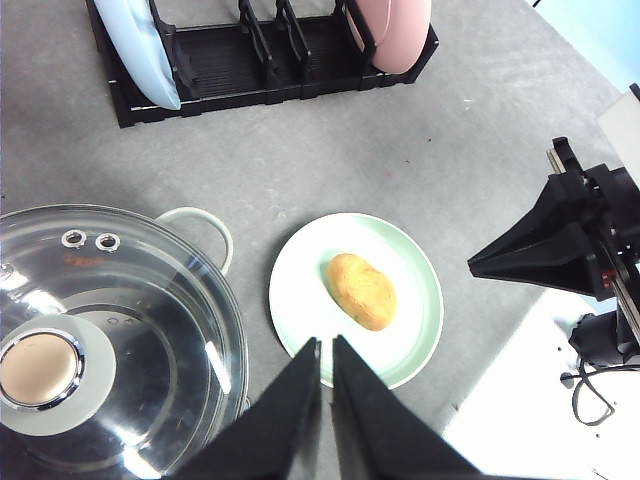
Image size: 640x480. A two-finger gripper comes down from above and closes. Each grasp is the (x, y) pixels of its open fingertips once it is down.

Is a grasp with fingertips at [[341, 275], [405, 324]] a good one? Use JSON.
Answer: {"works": false, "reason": "finger_hits_object"}

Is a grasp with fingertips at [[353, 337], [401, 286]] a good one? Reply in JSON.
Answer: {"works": true}

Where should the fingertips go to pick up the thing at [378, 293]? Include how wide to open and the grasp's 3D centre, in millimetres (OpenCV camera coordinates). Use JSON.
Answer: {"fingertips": [[333, 317], [384, 267]], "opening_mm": 88, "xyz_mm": [31, 59, 511]}

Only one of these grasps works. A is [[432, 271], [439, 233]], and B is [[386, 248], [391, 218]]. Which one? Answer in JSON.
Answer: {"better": "B", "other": "finger_hits_object"}

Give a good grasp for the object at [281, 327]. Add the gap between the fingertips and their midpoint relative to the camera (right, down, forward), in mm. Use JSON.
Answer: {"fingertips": [[368, 245], [379, 208]], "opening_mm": 55, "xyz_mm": [51, -16, 564]}

